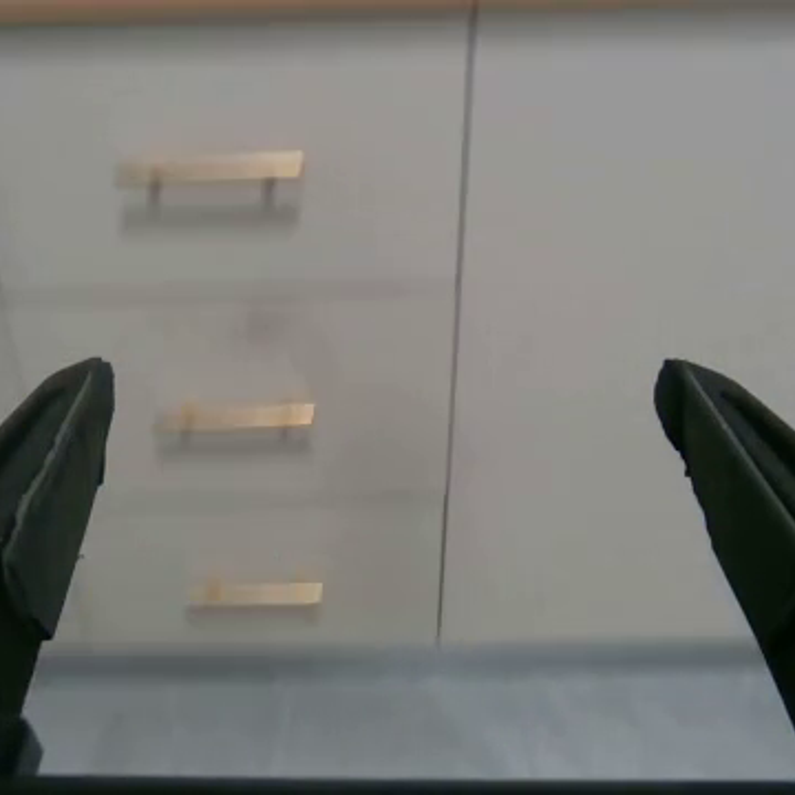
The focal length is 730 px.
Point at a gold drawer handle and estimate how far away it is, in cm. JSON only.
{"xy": [219, 595], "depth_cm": 83.3}
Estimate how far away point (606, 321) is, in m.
0.67
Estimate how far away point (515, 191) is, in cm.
60.4
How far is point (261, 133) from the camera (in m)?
0.57
